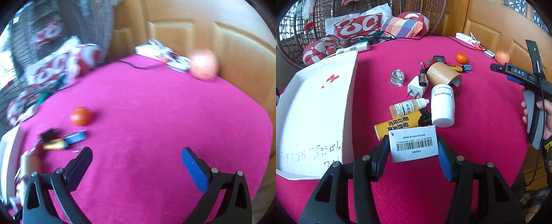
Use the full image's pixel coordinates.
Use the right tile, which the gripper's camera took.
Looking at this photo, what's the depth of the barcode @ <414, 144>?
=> 95 millimeters.
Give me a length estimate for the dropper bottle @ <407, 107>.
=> 61 millimeters.
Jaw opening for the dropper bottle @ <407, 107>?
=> 18 millimeters.
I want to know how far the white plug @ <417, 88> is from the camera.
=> 166 millimeters.
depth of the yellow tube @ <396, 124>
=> 137 millimeters.
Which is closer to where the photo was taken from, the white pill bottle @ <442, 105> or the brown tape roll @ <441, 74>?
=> The white pill bottle.
